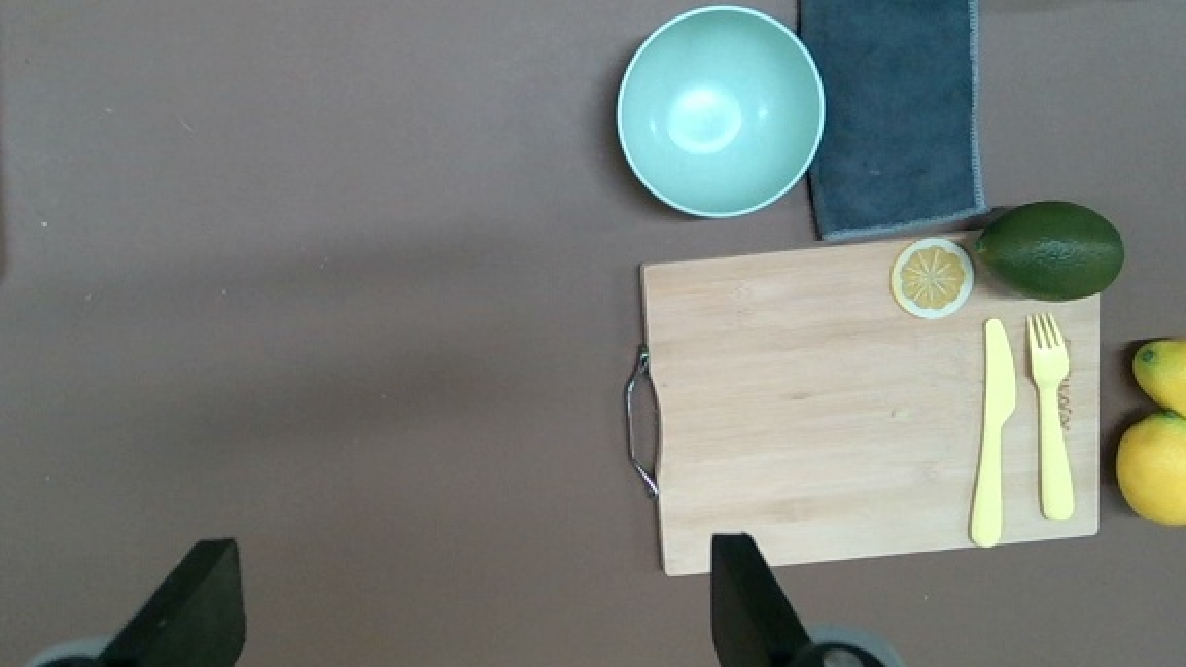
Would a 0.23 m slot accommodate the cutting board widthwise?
No

